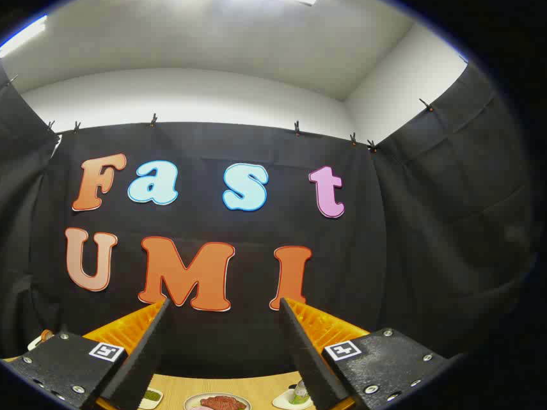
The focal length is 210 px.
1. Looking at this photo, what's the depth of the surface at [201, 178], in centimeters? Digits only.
80.1
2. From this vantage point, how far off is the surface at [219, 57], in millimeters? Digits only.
1598
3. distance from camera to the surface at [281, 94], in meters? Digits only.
1.861
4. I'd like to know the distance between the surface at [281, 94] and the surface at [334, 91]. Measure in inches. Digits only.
29.3
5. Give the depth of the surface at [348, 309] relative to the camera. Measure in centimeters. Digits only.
78.6
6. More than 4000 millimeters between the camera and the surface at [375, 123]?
No.
